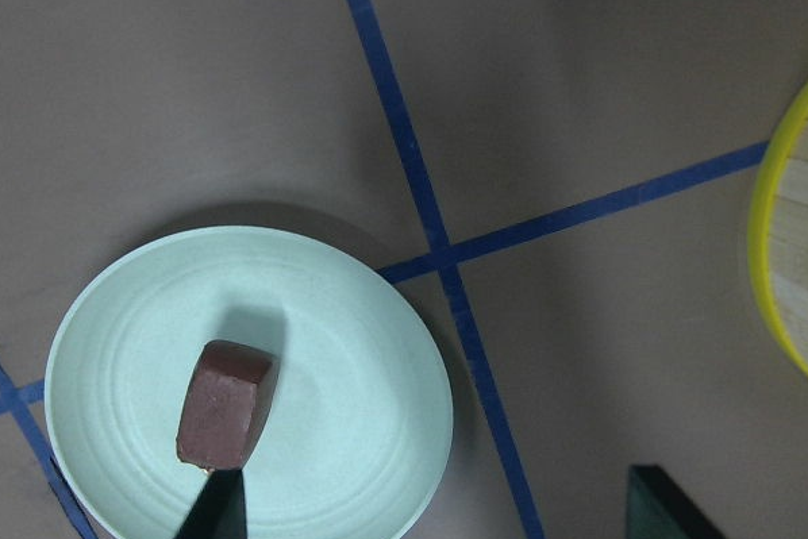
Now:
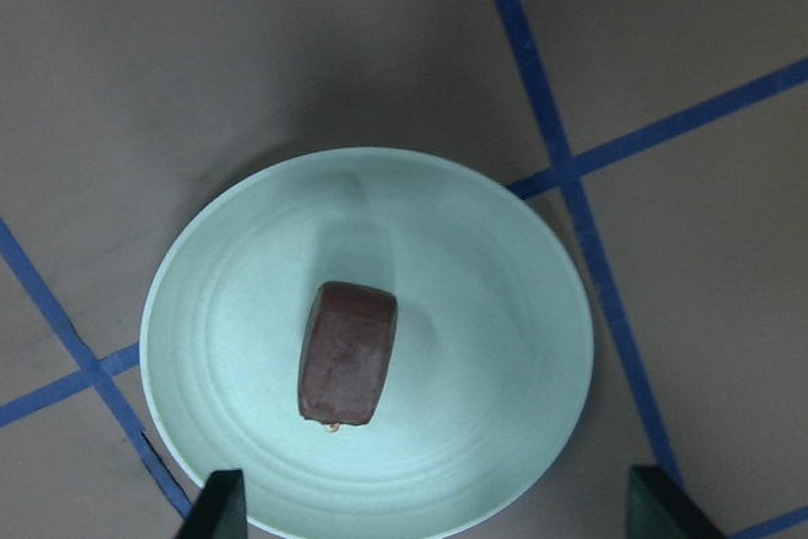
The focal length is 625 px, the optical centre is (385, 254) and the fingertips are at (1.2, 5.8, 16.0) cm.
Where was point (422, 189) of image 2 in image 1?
[310, 264]
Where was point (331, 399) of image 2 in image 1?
[204, 446]
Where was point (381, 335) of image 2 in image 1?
[251, 393]
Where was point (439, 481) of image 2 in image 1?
[318, 529]
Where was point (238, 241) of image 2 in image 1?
[144, 295]
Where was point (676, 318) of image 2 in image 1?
[542, 397]
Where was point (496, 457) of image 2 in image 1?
[370, 511]
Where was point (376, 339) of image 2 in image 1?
[246, 396]
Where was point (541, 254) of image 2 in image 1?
[410, 331]
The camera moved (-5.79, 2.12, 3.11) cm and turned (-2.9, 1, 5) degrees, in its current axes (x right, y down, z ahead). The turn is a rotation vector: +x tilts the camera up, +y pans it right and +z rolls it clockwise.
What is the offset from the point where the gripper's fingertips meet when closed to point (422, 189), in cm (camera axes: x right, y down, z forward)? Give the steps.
Match in image 1: (310, 264)
Lens distortion: small
Corrected for the turn = (310, 264) rotated by (2.9, -1, -5) degrees = (299, 239)
Shift in x = 299 - 422 = -123 px
Pixels from centre = 299 - 385 = -86 px
Depth = (focal length · move right - pixels from centre · move ahead) / shift = (625 · (-5.79) - (-86) · 3.11) / (-123) = (-3618.75 - (-267.46)) / (-123) = -3351.29 / (-123) = 27.2 cm
Right of the camera = (x - centre x) · depth / focal length = (422 - 385) · 27.2 / 625 = 1.6 cm
Down from the camera = (y - centre y) · depth / focal length = (189 - 254) · 27.2 / 625 = -2.8 cm
From the fingertips = (right, down, depth) - fingertips = (1.6, -2.8, 27.2) - (1.2, 5.8, 16.0) = (0.4, -8.6, 11.2) cm
Is that point where the fingertips would close? no
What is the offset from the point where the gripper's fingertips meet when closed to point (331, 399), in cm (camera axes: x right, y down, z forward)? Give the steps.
Match in image 1: (204, 446)
Lens distortion: small
Corrected for the turn = (204, 446) rotated by (2.9, -1, -5) degrees = (211, 428)
Shift in x = 211 - 331 = -120 px
Pixels from centre = 211 - 385 = -174 px
Depth = (focal length · move right - pixels from centre · move ahead) / shift = (625 · (-5.79) - (-174) · 3.11) / (-120) = (-3618.75 - (-541.14)) / (-120) = -3077.61 / (-120) = 25.6 cm
Right of the camera = (x - centre x) · depth / focal length = (331 - 385) · 25.6 / 625 = -2.2 cm
Down from the camera = (y - centre y) · depth / focal length = (399 - 254) · 25.6 / 625 = 5.9 cm
From the fingertips = (right, down, depth) - fingertips = (-2.2, 5.9, 25.6) - (1.2, 5.8, 16.0) = (-3.4, 0.1, 9.6) cm
Is that point where the fingertips would close? no
